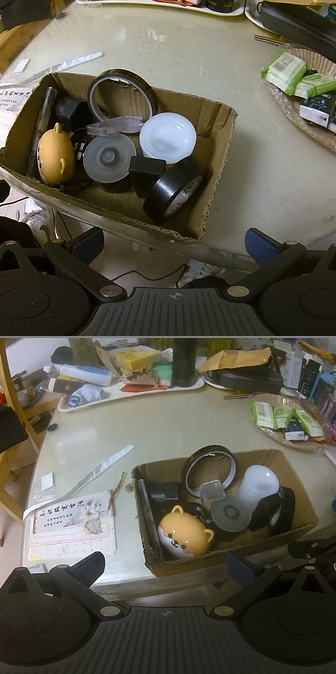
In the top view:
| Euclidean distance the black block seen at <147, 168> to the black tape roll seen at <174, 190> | 3.0 centimetres |
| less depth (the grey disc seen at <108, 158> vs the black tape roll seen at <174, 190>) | the black tape roll |
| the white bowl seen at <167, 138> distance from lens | 20.6 centimetres |
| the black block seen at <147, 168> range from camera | 18.4 centimetres |
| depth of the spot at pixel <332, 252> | 6.8 centimetres |
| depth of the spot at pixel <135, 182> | 20.3 centimetres |
